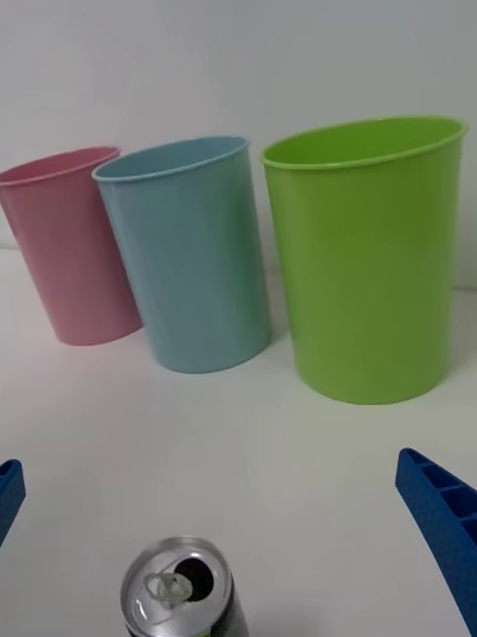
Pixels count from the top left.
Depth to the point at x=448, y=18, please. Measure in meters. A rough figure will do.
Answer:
0.50 m.
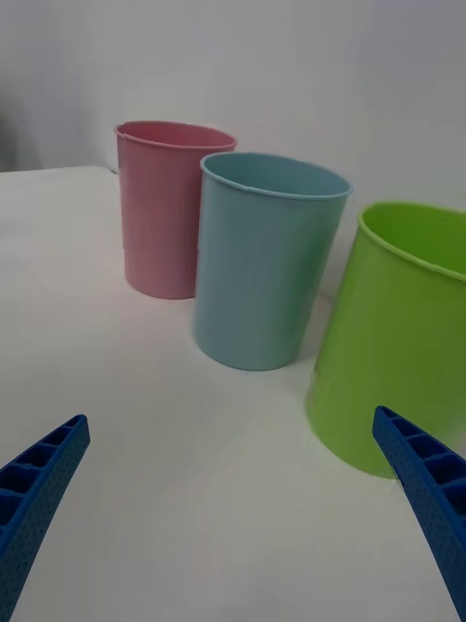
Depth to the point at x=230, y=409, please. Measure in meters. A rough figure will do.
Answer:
0.42 m.
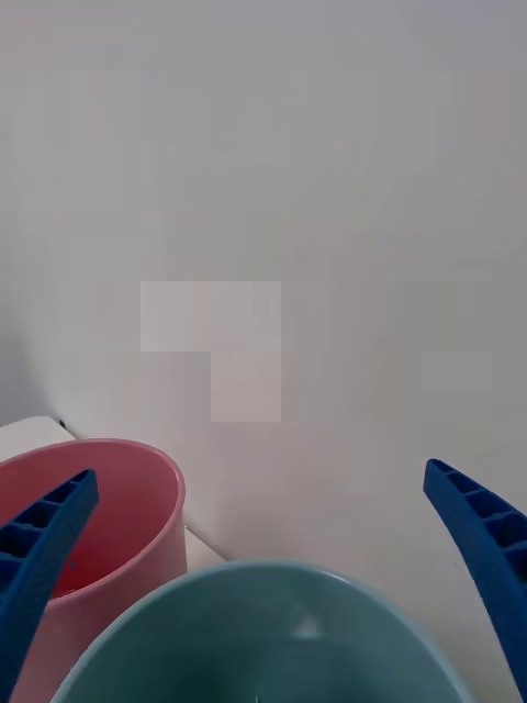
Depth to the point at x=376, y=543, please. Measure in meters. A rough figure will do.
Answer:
0.35 m.
